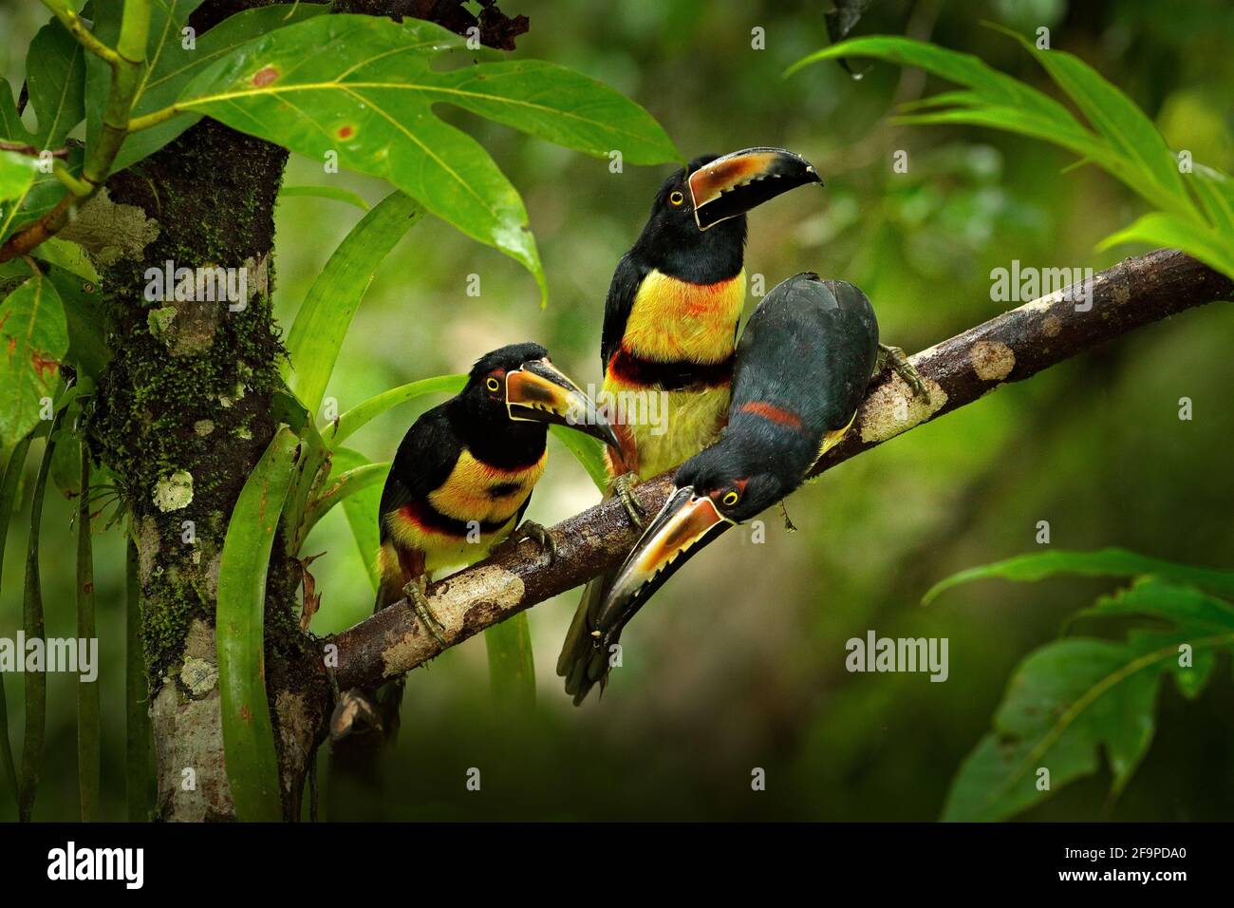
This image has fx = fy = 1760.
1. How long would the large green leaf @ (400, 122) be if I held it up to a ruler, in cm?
Around 23.2 cm, longest side.
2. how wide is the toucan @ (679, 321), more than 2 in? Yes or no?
yes
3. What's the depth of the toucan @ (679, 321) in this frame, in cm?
I'd estimate 105.9 cm.
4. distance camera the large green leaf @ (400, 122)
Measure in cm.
The depth is 83.0 cm.
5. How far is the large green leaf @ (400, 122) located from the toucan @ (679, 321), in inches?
I get 11.0 in.
